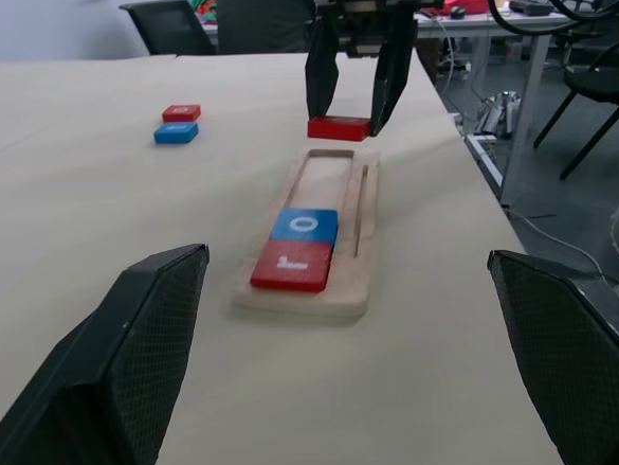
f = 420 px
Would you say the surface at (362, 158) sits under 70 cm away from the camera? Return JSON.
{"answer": true}

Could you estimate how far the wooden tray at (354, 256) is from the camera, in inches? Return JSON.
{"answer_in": 7.6}

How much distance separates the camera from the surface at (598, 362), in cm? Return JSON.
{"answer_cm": 6.3}

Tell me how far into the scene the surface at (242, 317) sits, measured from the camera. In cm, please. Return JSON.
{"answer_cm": 17.0}

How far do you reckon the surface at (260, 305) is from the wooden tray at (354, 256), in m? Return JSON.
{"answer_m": 0.050}

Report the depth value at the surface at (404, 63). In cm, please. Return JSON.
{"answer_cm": 24.4}

